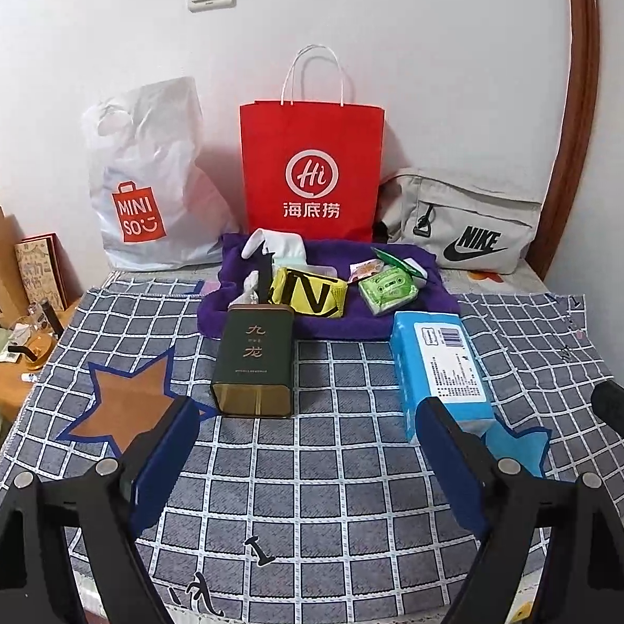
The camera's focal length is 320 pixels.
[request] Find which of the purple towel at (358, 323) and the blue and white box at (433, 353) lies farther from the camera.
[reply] The purple towel.
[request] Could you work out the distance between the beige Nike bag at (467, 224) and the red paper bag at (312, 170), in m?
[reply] Approximately 0.297 m.
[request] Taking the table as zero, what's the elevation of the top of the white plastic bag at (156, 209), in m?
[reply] Approximately 0.307 m.
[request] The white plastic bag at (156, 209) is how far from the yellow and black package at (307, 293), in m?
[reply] Approximately 0.265 m.
